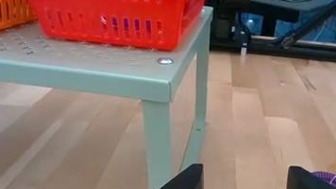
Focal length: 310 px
[request] you're the gripper. is the pale green stand @ (99,60) less than 6 cm from your fingertips? Return JSON.
[reply] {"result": false}
